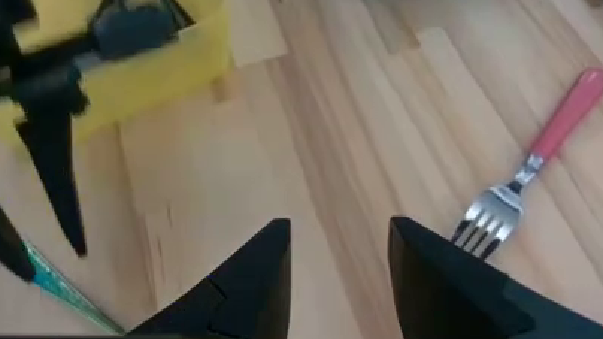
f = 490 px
I need to move sideways to line up with the red-handled fork at pixel (527, 179), and the move is one hundred thirty-one millimetres to the right.
For the fingertips to be even with the red-handled fork at pixel (527, 179), the arm must advance one hundred eighty-one millimetres.
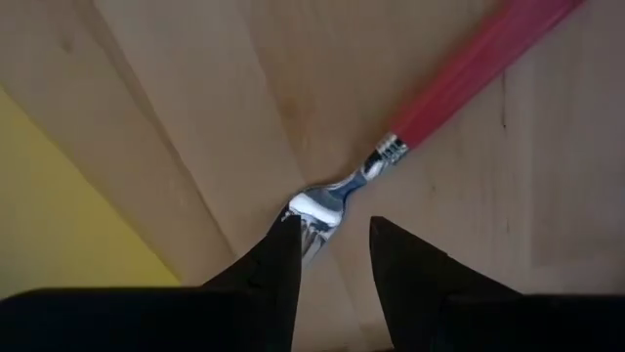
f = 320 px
I need to move sideways to line up with the red-handled fork at pixel (459, 82), and the move is forty-four millimetres to the right.
For the fingertips to be even with the red-handled fork at pixel (459, 82), the arm must advance twenty-seven millimetres.
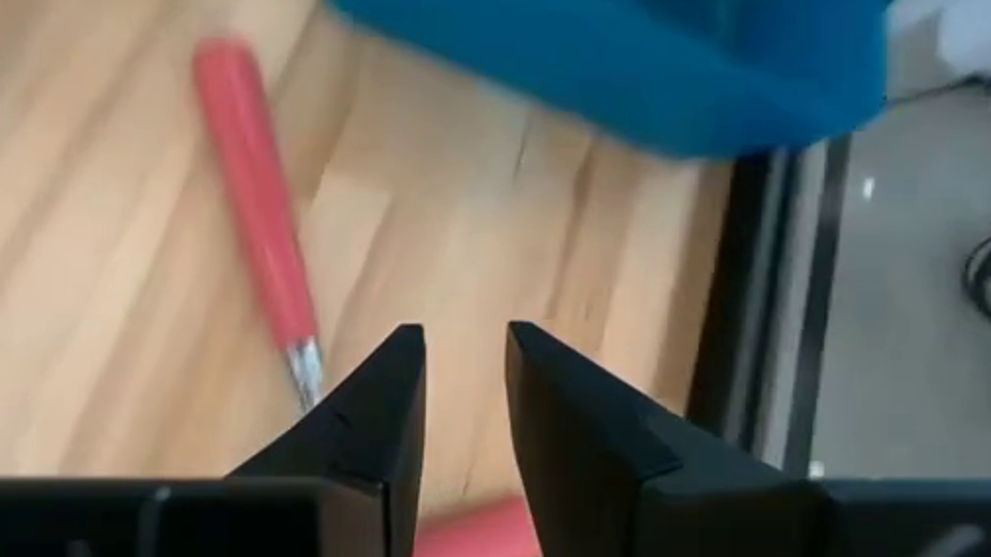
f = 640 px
I need to move sideways to line up with the red-handled fork at pixel (260, 283), and the move is fifty-five millimetres to the left.
For the fingertips to be even with the red-handled fork at pixel (260, 283), the arm must advance seventy-two millimetres.
